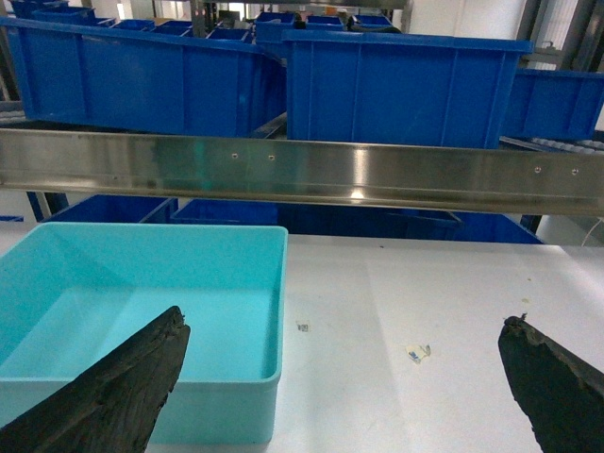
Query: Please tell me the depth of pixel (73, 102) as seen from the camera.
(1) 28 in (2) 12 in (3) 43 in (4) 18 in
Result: (1)
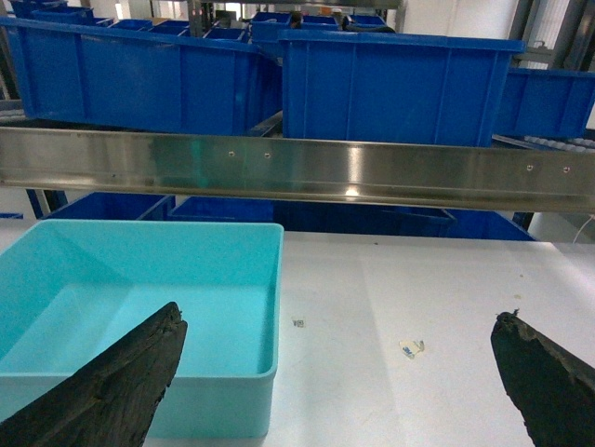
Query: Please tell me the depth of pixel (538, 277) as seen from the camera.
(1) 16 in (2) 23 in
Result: (2)
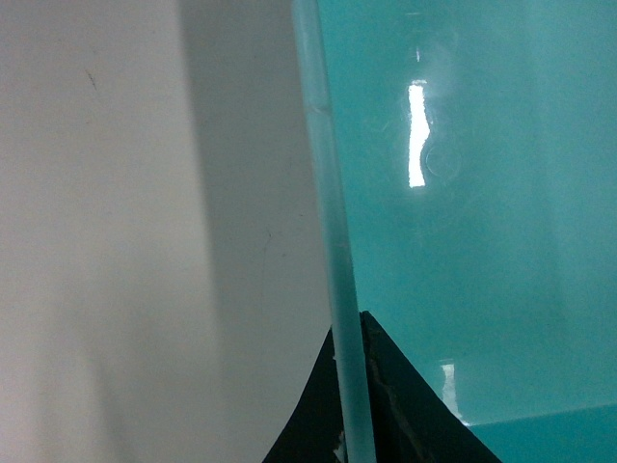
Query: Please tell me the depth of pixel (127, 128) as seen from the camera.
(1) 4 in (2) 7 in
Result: (2)
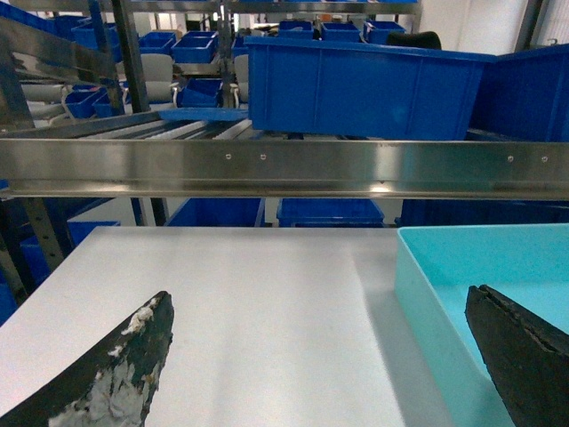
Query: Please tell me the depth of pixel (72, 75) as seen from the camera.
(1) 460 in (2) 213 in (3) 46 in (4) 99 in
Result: (3)
